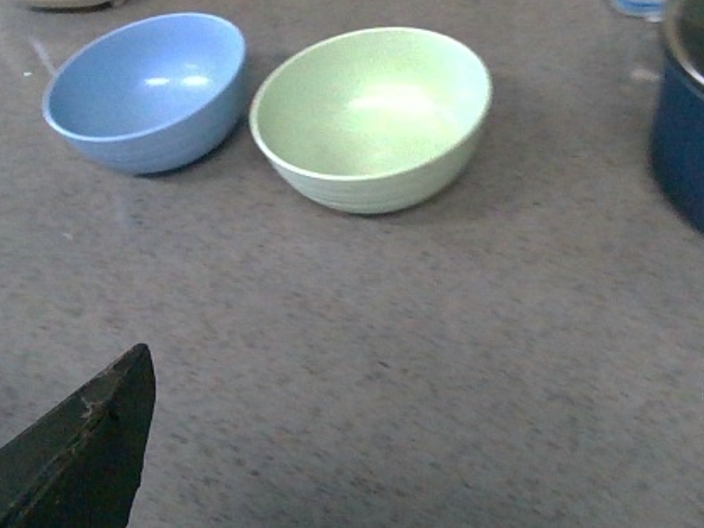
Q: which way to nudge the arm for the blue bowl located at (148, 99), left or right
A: Left.
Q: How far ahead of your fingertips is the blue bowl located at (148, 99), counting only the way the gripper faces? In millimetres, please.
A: 378 mm.
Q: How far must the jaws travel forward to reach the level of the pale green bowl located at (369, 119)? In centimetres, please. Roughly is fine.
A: 32 cm.
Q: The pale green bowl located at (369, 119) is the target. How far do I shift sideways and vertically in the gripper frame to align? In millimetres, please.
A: Left: 4 mm / down: 92 mm.
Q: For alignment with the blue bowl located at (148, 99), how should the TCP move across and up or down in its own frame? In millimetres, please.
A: Left: 161 mm / down: 100 mm.
